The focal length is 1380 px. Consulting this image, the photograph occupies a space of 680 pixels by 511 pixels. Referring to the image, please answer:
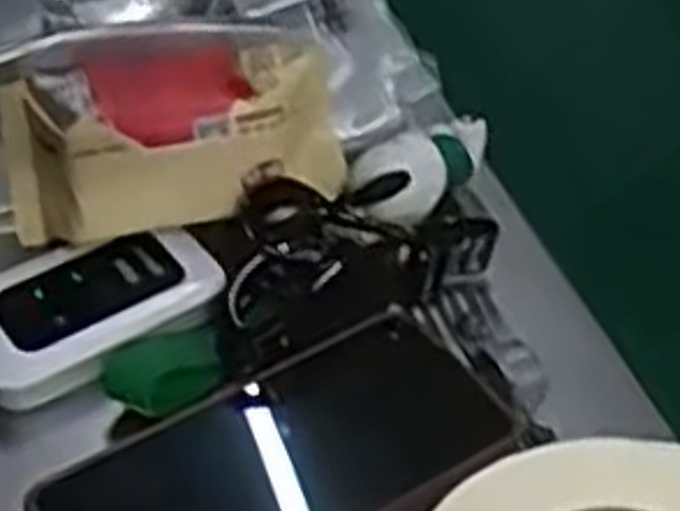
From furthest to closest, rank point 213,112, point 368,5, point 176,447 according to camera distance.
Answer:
point 368,5, point 213,112, point 176,447

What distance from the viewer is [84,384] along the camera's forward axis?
506 mm

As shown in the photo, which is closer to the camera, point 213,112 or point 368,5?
point 213,112

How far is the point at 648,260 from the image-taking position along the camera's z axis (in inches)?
50.95

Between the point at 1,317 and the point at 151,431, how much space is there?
0.08m

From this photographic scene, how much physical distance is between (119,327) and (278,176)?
0.276 ft

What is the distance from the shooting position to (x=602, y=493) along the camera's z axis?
422mm

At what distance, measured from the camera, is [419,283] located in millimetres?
540

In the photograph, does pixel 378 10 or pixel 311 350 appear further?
pixel 378 10

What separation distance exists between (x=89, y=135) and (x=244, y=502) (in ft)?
0.49

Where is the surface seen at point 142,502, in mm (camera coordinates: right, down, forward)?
(-65, 81, 464)

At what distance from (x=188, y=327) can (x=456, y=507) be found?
139 millimetres

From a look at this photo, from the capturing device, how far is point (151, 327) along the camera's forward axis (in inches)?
20.38

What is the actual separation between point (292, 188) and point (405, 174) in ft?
0.16

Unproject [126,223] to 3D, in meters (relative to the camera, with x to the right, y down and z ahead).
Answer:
(-0.082, -0.013, 0.532)

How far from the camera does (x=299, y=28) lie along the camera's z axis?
23.32 inches

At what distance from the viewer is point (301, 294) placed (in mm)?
524

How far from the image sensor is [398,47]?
622 millimetres

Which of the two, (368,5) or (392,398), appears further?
(368,5)

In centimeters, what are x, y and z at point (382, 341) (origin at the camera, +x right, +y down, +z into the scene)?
(1.6, 3.3, 53.0)

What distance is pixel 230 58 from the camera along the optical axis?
551mm

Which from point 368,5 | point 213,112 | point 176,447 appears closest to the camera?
point 176,447

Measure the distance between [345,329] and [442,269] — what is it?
0.157 ft
